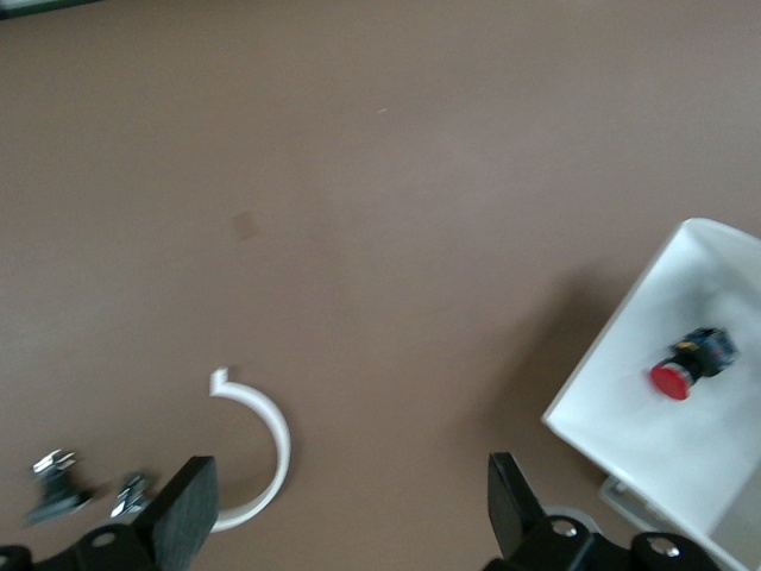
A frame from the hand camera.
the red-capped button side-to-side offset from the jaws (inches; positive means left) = -11.9
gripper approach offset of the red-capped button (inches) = 11.9
